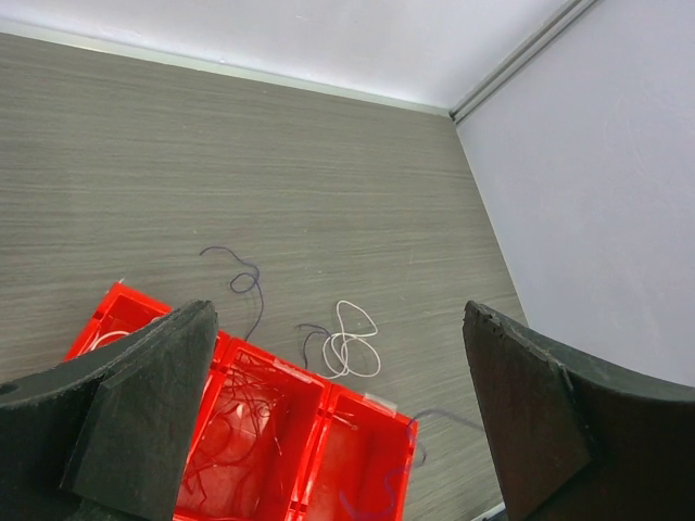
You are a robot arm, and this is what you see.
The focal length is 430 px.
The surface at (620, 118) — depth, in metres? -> About 0.692 m from the camera.
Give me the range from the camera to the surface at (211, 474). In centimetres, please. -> 43.5 cm, roughly.
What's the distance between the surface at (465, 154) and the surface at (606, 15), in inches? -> Estimated: 13.0 in.
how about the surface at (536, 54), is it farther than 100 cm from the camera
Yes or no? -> no
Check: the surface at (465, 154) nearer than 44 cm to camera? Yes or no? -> no
